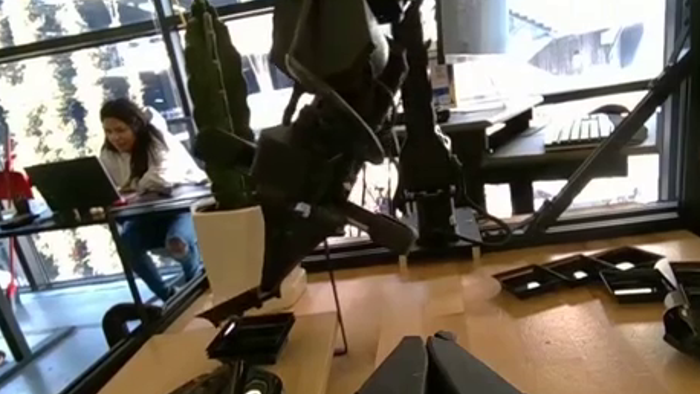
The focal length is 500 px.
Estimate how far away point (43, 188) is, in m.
2.119
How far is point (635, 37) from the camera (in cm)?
299.1
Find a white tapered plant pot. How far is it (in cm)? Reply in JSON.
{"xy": [230, 229], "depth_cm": 59.4}
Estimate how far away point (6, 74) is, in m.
3.184
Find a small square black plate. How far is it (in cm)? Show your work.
Pixel: (249, 341)
Edge pixels: (214, 339), (286, 339)
Apparent size = 286 - 214 = 72 px
Actual size ≈ 6.7 cm
Distance = focal length × actual size / apparent size = 500 × 6.7 / 72 = 46.5 cm
